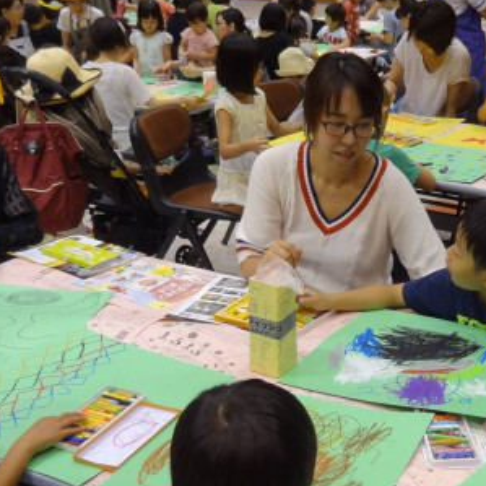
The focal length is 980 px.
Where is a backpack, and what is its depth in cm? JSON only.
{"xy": [47, 171], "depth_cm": 253.6}
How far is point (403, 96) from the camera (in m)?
3.524
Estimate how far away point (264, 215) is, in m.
1.957
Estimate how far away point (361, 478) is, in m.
1.332
